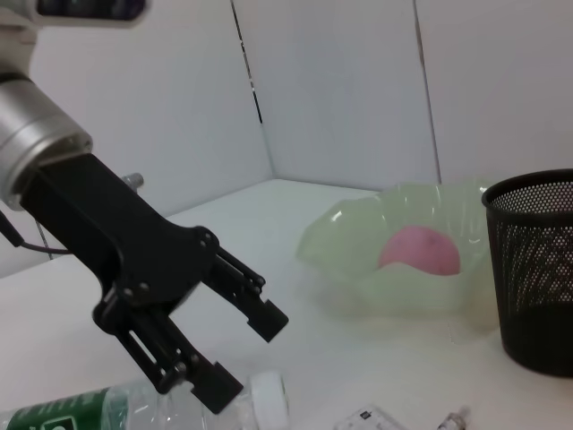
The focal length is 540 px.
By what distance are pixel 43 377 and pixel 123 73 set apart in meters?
0.530

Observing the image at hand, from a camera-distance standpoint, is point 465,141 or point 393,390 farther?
point 465,141

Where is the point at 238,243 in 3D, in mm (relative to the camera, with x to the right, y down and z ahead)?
(-69, 35, 692)

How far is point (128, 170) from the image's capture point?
0.883 meters

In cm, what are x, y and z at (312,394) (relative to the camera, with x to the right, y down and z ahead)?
(1.3, 11.7, 35.8)

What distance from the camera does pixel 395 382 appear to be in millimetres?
352

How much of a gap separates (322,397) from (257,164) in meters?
0.683

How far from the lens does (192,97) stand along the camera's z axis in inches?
35.96

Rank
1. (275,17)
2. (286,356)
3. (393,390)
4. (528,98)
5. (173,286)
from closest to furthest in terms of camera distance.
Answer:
1. (173,286)
2. (393,390)
3. (286,356)
4. (528,98)
5. (275,17)

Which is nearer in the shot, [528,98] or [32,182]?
[32,182]

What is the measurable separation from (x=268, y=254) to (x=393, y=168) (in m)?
0.228

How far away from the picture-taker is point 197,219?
2.798 feet

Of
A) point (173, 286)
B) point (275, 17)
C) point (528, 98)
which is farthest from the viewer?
point (275, 17)

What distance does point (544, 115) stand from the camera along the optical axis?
532mm

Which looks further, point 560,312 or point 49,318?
point 49,318

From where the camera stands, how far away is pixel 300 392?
1.188 feet

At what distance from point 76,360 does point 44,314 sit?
5.84 inches

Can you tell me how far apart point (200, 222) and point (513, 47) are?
1.608ft

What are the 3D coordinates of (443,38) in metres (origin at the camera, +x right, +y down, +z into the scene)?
(0.164, -0.194, 0.594)

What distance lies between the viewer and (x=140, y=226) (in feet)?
0.947

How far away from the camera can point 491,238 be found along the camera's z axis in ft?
1.090

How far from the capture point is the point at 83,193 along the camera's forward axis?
0.284m

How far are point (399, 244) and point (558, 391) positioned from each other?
17.2 centimetres
